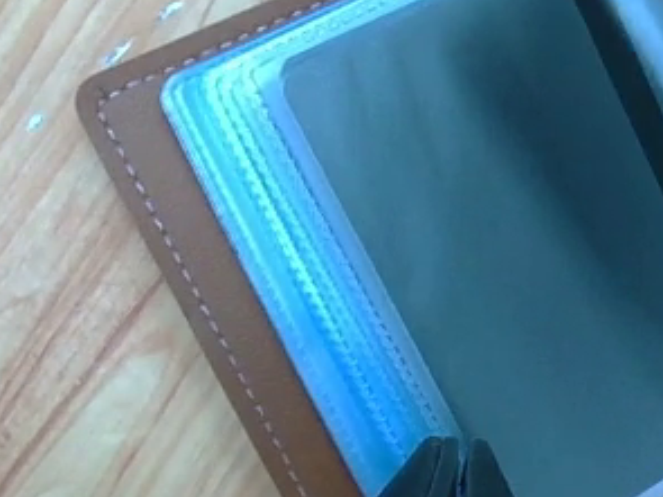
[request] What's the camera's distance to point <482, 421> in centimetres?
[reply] 15.5 centimeters
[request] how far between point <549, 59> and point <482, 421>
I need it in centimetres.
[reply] 5.9 centimeters
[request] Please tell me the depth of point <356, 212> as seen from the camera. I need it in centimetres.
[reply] 15.2 centimeters
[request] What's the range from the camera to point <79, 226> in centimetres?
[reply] 16.4 centimeters
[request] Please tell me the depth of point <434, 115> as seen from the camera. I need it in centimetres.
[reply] 15.2 centimeters
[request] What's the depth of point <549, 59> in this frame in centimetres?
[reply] 15.2 centimeters
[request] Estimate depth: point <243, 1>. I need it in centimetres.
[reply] 16.2 centimeters
